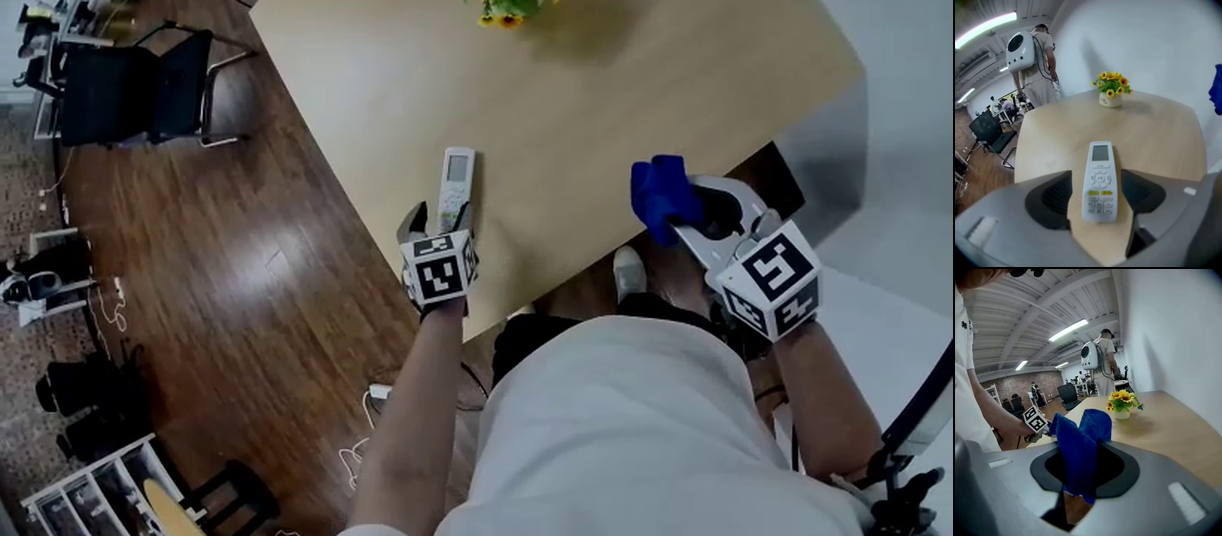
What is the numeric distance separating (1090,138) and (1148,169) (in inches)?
6.23

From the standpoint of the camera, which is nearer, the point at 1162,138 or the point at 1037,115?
the point at 1162,138

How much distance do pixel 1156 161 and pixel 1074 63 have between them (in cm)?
179.3

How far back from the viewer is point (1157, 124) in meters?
0.218

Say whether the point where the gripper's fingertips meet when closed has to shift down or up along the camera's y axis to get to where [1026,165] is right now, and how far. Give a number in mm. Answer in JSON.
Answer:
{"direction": "down", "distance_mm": 37}

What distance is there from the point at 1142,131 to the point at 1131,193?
18.0cm

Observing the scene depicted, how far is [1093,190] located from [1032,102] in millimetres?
1094

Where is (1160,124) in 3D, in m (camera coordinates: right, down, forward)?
(0.254, -0.032, 0.216)

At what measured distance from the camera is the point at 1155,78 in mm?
460

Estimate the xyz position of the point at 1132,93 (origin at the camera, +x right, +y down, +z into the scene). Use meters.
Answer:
(0.363, -0.336, 0.554)

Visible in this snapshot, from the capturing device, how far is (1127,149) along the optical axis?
0.172 m

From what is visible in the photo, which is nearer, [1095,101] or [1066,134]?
[1066,134]

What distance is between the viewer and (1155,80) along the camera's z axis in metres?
0.467

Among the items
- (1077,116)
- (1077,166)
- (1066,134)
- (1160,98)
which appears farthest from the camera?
(1160,98)

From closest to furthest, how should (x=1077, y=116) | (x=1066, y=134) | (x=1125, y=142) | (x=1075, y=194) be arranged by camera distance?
(x=1075, y=194) → (x=1125, y=142) → (x=1066, y=134) → (x=1077, y=116)

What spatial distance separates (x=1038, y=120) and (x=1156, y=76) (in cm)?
94.2

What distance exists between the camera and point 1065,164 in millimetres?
172

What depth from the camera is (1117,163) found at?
0.152 meters

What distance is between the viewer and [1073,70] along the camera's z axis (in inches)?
52.89

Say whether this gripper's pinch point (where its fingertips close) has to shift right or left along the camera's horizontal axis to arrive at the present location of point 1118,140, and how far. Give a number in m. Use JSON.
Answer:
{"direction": "right", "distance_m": 0.068}

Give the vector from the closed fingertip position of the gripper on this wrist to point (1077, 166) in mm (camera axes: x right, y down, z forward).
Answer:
(-36, 20, 52)

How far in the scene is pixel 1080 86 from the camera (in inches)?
56.45

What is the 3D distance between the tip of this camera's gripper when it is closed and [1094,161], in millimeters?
39

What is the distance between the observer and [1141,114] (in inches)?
11.07

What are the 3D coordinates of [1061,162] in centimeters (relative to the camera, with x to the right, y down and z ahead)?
(-6.4, 6.9, 17.6)

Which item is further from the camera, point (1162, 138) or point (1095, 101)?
point (1095, 101)

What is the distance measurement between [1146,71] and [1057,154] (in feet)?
2.935
